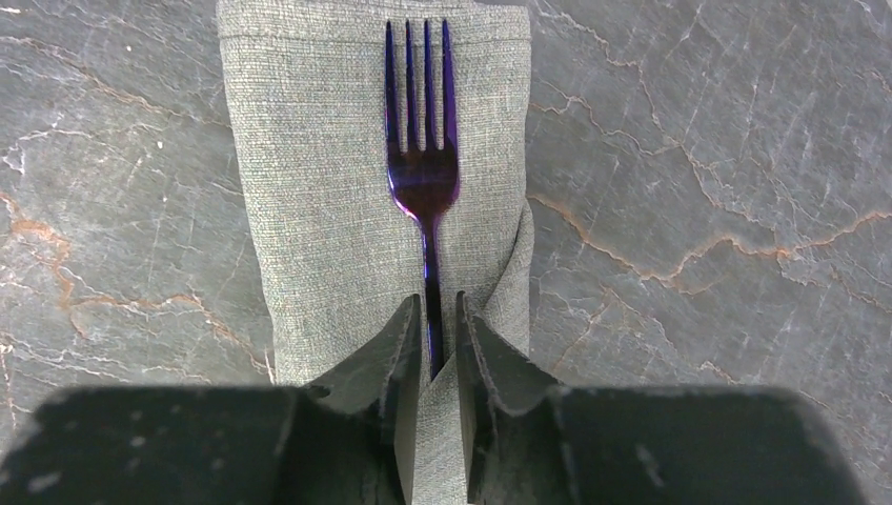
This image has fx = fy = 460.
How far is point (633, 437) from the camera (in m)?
0.03
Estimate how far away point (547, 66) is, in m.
0.17
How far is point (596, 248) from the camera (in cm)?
19.2
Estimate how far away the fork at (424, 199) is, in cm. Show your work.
True size ≈ 2.1 cm
Opposite edges: (395, 201), (457, 197)
Apparent size = √((457 - 395)² + (201 - 197)²) = 62 px
Depth = focal length · true size / apparent size = 460 · 2.1 / 62 = 15.6 cm
